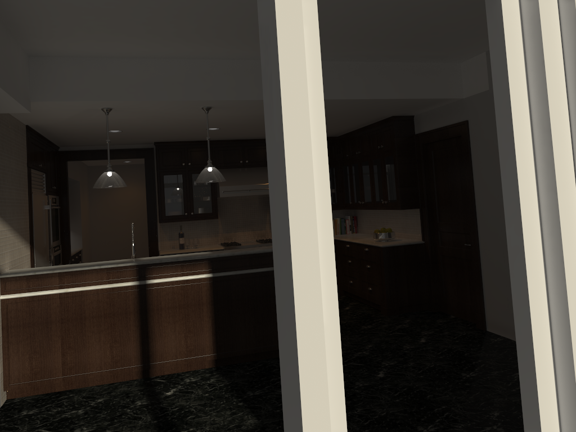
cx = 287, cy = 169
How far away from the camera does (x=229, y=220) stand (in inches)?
323

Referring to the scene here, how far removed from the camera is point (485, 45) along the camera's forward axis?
5.02m

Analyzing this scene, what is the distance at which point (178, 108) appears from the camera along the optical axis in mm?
5148

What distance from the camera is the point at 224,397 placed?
13.3ft

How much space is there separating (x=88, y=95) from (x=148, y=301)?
198cm

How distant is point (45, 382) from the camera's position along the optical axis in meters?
4.34

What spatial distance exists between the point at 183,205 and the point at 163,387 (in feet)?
12.0

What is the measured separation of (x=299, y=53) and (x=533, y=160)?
2.40 feet

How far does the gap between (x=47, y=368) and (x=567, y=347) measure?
4.38 metres

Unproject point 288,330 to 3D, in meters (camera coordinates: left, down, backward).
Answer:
(0.00, 0.36, -1.12)

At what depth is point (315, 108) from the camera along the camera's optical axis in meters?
1.18

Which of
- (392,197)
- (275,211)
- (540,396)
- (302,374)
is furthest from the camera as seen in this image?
(392,197)

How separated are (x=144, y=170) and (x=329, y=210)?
10674 millimetres

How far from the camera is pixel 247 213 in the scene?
8.30m

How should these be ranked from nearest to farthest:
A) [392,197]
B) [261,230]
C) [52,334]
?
[52,334], [392,197], [261,230]

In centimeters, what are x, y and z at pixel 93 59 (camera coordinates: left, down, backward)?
(180, -101, -458)

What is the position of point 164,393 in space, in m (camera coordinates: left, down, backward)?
(1.05, 1.91, -4.23)

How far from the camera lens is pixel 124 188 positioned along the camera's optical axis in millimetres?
11153

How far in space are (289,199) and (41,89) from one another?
4099 millimetres

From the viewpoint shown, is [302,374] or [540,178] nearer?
[302,374]

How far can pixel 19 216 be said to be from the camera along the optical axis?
5060 mm

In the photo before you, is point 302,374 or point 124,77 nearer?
point 302,374

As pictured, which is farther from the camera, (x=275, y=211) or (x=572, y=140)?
(x=572, y=140)
